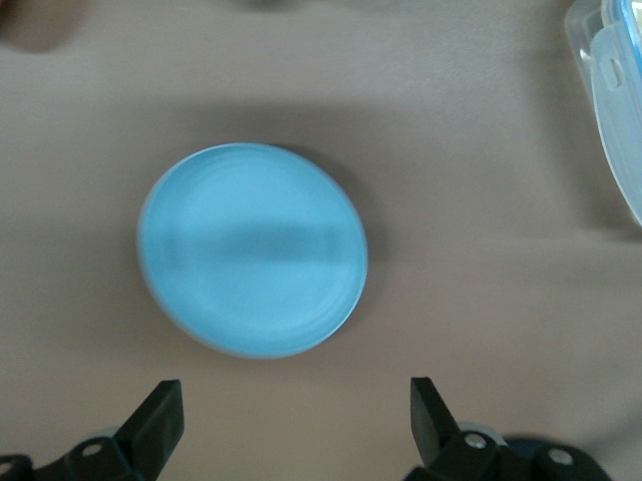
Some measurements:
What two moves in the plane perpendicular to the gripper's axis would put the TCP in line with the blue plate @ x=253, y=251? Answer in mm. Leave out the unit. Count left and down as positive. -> 52, -29
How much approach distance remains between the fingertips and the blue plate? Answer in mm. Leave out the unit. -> 197
